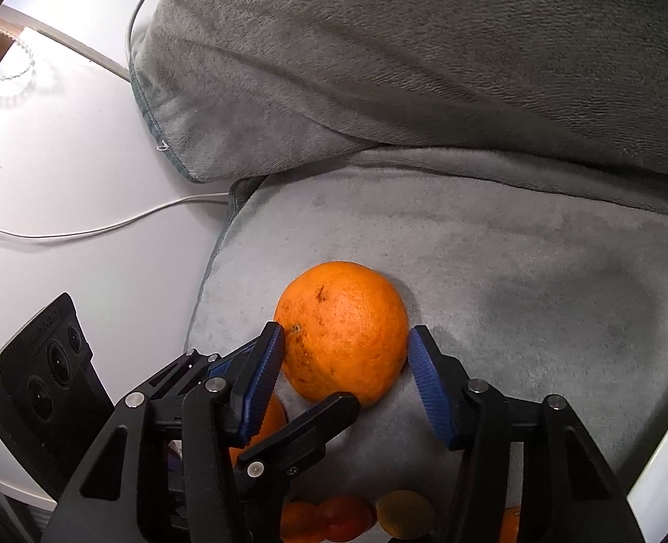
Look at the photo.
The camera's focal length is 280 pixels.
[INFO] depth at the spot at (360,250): 0.178 m
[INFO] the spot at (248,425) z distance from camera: 0.068 m
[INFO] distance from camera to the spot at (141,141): 0.222 m
